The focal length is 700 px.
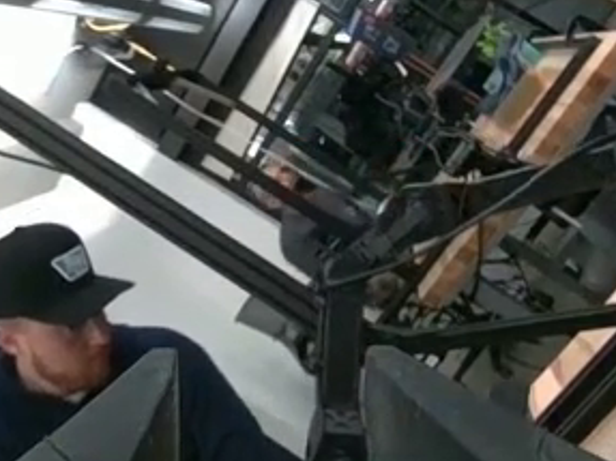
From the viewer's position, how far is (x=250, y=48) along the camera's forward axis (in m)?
5.240

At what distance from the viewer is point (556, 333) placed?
781mm

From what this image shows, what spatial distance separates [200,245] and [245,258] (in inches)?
2.13

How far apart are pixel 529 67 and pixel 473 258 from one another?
2.587 ft

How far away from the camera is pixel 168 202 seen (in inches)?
31.70

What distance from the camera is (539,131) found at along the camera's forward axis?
1.822 m

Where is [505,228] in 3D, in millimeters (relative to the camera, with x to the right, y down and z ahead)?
(474, -3, 1787)

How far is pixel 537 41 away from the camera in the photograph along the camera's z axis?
2417mm

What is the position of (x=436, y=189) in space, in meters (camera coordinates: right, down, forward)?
(0.120, -0.038, 0.695)

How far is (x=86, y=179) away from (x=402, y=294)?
1343 millimetres

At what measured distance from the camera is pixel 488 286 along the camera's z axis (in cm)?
188.8

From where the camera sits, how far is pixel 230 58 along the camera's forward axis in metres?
5.258

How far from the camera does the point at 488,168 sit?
188.8 cm

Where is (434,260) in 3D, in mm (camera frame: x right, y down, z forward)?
(333, 83, 1943)

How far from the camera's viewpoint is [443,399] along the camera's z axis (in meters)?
0.087
